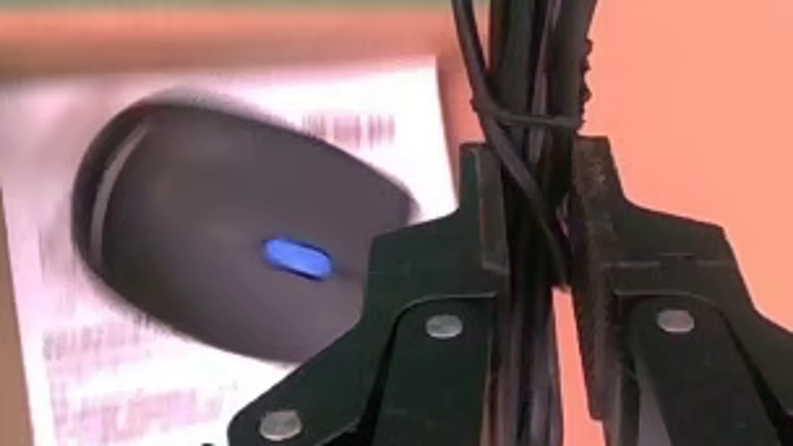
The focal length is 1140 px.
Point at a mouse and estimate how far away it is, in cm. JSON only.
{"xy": [233, 215], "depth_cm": 31.6}
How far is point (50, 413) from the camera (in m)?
0.312
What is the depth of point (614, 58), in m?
0.361
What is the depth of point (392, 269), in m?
0.127
